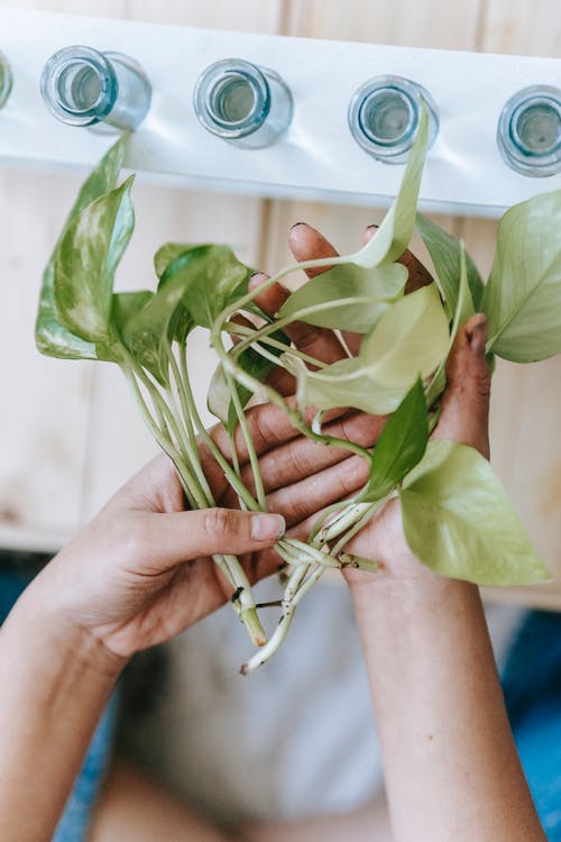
How much length does the pale green stem at (200, 502) have?
=> about 15.8 centimetres
How much is the distance from the pale green stem at (200, 502) to the clear glass jar at (95, 89)?
=> about 23.1 centimetres
From the camera, how far is the clear glass jar at (95, 89)?
=> about 72.3 centimetres
